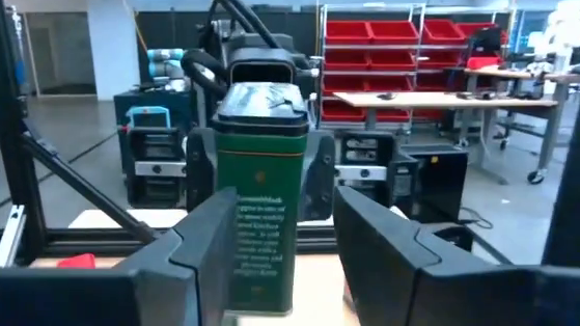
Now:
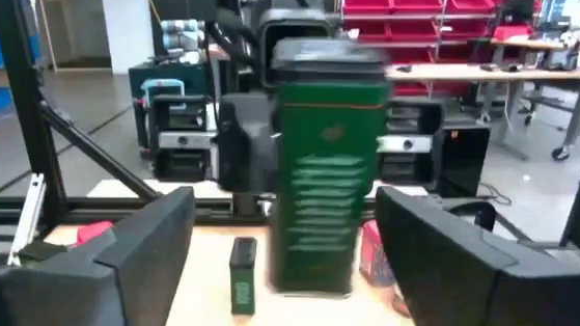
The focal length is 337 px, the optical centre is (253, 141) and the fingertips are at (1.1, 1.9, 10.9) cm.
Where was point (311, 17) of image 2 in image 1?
[275, 57]
